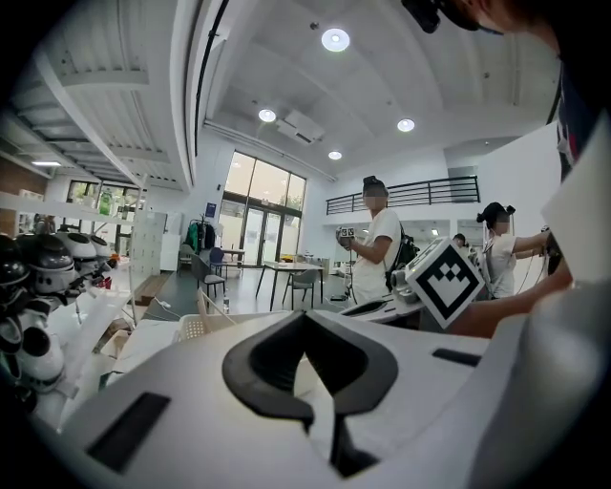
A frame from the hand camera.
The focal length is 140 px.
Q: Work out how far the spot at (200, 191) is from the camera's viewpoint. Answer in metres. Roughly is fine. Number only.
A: 3.92
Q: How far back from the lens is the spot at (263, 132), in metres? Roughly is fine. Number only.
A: 4.70
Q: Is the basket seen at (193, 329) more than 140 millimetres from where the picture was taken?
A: Yes
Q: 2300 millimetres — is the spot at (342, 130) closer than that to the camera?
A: No
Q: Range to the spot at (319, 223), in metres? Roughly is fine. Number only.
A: 6.85
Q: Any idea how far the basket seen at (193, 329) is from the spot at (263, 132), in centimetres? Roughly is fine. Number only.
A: 646
